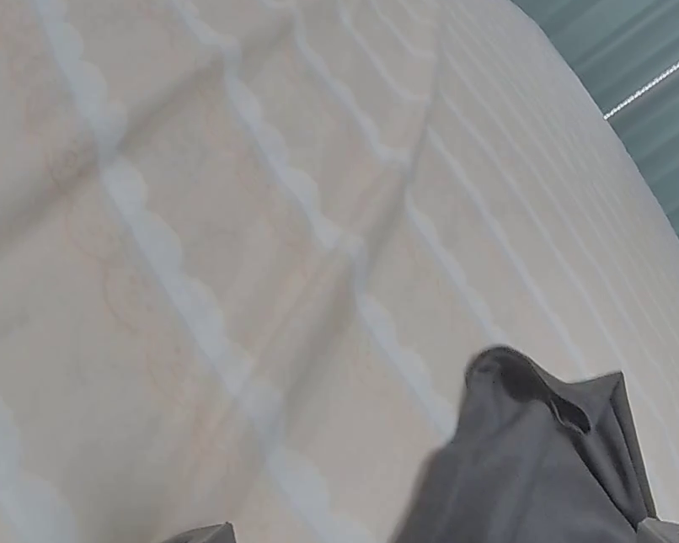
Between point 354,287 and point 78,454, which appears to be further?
point 354,287

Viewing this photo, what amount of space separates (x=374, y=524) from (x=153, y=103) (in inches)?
7.50

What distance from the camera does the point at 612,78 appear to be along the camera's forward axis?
4.069 ft

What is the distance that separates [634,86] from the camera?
1.197 m

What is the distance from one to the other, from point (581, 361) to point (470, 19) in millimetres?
538

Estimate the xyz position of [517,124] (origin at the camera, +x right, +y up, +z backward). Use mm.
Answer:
(193, 170, -454)

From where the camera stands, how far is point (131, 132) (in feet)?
0.556

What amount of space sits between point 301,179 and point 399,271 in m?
0.065

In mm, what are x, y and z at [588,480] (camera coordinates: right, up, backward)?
(143, -123, -210)

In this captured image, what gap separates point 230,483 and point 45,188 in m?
0.116

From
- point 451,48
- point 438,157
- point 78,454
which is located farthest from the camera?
point 451,48

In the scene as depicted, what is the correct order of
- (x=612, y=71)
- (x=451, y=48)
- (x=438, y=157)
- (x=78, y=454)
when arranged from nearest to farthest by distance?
(x=78, y=454), (x=438, y=157), (x=451, y=48), (x=612, y=71)

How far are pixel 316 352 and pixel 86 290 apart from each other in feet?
0.274

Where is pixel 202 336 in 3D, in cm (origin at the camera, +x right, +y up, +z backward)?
(-4.7, -2.1, -14.9)

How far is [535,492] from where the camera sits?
0.185m

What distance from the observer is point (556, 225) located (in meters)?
0.378

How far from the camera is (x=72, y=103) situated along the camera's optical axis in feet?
0.525

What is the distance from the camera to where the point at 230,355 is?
150mm

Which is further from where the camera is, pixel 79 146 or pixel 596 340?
pixel 596 340

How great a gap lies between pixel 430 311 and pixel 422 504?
9.7 cm

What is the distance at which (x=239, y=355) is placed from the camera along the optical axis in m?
0.151

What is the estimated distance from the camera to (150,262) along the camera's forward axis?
152 mm
